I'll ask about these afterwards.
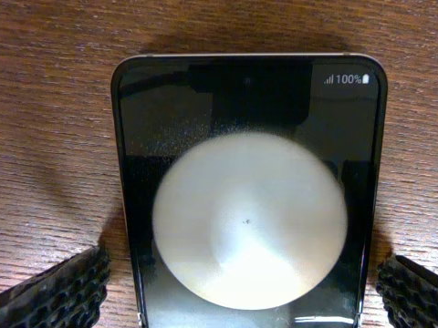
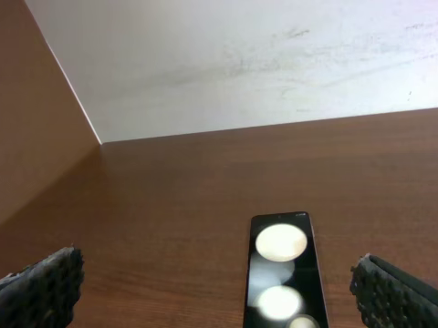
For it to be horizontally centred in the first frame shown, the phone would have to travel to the left.
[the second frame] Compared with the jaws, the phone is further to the right in the image.
